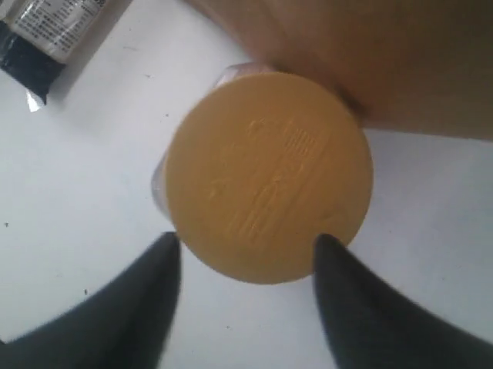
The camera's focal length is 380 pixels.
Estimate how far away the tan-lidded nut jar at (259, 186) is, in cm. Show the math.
Real span: about 8.4 cm
Edges: (195, 256), (339, 101)
Apparent span = sqrt((339 - 195)^2 + (256 - 101)^2) = 212 px
Distance from the camera = focal length * real span / apparent span = 380 * 8.4 / 212 = 15.1 cm
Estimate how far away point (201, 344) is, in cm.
32.0
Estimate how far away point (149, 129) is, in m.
0.311
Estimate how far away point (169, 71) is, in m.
0.309
